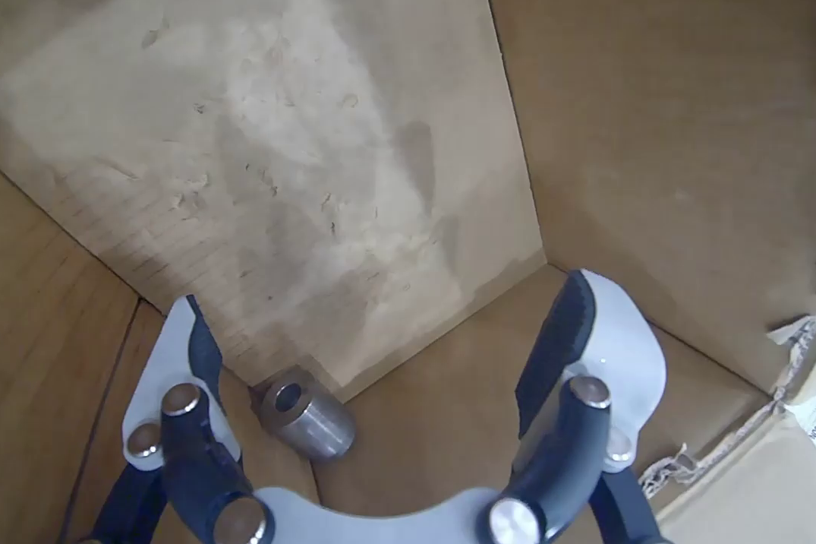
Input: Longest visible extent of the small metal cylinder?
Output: Looks like 6.6 cm.
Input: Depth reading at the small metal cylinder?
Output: Maybe 21.8 cm.
